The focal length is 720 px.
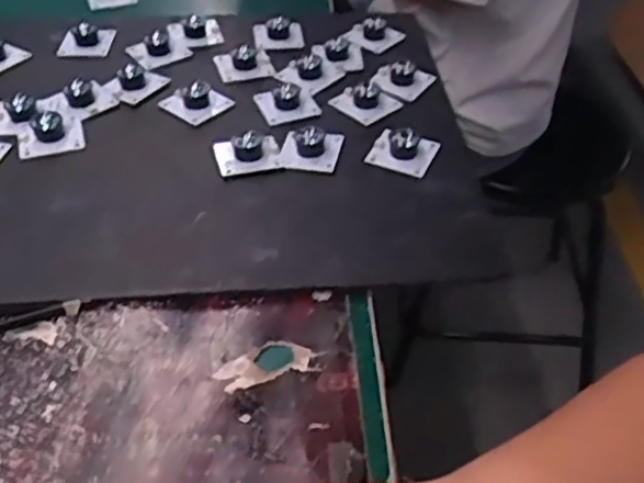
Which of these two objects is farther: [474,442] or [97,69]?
[474,442]

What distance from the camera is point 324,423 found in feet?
1.22

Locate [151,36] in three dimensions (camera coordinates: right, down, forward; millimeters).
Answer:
(-147, -177, 630)

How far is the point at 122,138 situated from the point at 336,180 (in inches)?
6.53

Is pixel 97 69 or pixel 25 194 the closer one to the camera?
pixel 25 194

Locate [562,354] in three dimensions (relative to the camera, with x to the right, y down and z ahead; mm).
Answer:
(411, 192, 1216)

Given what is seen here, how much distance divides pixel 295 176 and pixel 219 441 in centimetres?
21.0

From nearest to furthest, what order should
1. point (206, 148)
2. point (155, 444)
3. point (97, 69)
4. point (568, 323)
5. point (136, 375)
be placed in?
point (155, 444) → point (136, 375) → point (206, 148) → point (97, 69) → point (568, 323)

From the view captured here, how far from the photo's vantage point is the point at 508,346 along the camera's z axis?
120.8cm

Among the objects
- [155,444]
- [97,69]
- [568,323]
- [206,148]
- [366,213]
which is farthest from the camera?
[568,323]

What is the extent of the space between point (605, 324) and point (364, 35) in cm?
79.9

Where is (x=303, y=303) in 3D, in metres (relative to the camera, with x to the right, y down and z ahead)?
(-0.011, 0.037, 0.428)

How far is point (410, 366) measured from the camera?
48.48 inches

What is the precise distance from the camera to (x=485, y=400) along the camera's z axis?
4.156 feet

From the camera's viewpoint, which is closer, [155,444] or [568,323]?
[155,444]

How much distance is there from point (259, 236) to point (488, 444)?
3.229 feet

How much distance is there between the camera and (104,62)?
633 millimetres

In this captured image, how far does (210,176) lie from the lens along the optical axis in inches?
20.11

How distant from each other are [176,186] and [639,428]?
0.33 m

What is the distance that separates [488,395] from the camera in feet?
4.14

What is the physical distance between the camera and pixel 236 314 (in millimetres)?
422

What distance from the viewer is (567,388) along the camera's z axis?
1.26 metres

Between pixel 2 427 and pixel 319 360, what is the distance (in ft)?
0.54
